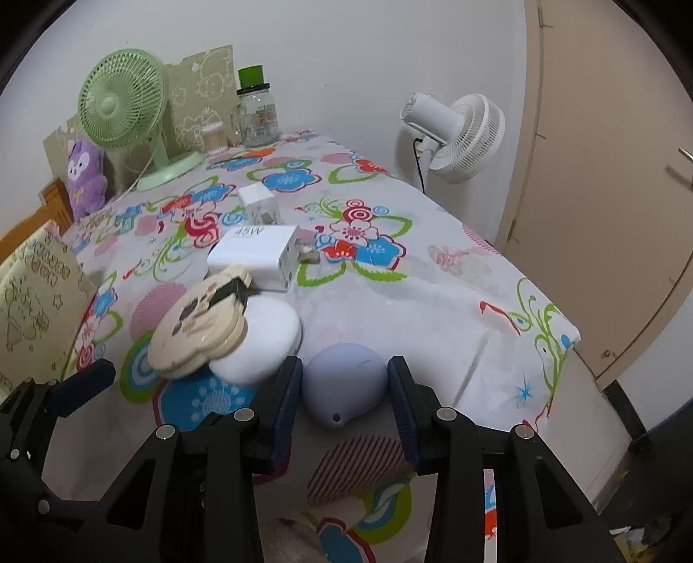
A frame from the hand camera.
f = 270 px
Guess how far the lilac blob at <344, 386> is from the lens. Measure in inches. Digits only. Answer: 4.3
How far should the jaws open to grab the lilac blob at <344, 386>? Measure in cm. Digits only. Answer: 4.0
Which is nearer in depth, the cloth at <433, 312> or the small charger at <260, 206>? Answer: cloth
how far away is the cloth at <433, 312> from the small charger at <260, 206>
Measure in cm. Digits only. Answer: 14.7
